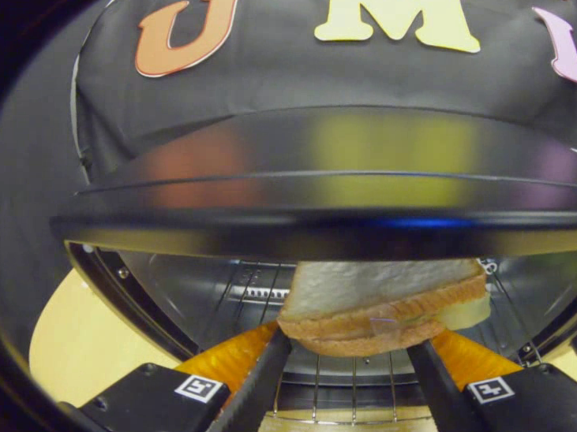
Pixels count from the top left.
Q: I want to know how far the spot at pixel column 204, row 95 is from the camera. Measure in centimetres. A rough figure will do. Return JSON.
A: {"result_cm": 46}
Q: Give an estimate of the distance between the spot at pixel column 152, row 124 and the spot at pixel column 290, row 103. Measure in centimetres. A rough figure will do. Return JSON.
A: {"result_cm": 34}
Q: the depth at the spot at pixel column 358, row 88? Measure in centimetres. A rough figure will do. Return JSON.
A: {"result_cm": 41}
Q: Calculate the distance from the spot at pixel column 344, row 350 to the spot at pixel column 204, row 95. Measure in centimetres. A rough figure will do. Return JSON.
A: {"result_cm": 55}
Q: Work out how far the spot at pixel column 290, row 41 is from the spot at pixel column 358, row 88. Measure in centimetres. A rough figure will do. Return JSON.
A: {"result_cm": 19}
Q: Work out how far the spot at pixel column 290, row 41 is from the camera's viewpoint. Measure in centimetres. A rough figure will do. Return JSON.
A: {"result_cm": 39}
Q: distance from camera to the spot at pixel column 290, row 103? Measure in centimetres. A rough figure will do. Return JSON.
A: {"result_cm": 45}
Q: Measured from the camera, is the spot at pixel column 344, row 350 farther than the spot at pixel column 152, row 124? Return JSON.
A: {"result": false}
